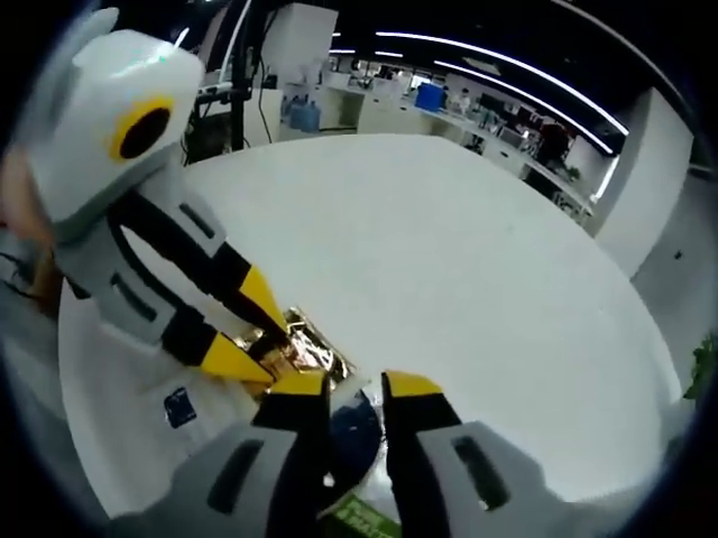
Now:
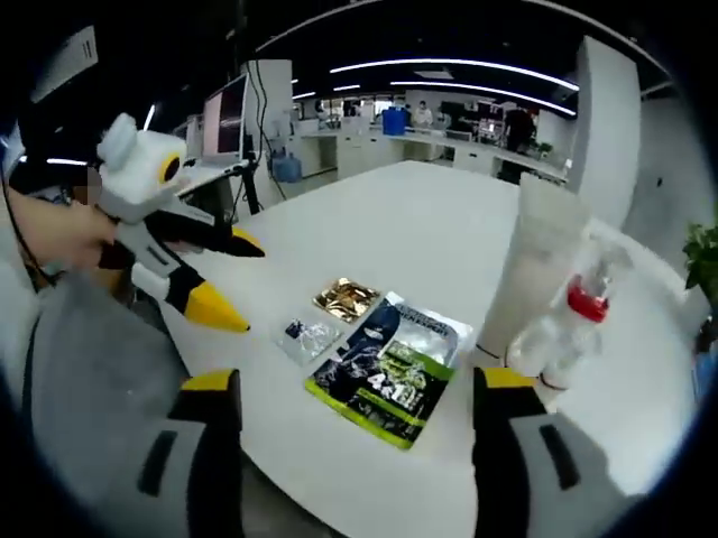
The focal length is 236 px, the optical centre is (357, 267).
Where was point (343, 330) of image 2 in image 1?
hidden
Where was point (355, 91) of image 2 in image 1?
[396, 59]
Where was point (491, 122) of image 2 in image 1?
[527, 129]
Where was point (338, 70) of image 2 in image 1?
[384, 34]
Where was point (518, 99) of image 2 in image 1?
[561, 118]
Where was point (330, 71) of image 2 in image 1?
[376, 33]
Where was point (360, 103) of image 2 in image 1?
[398, 72]
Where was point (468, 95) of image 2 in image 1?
[510, 97]
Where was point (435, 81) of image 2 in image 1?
[482, 73]
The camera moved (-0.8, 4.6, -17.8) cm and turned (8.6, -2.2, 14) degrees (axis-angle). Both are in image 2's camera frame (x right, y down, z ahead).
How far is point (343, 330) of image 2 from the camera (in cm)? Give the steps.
Match in image 1: hidden, so can't triangulate
Estimated depth ≈ 26.0 cm
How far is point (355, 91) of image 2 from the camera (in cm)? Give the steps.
Match in image 1: (396, 59)
Lens distortion: too large to triangulate
Estimated depth ≈ 430.3 cm
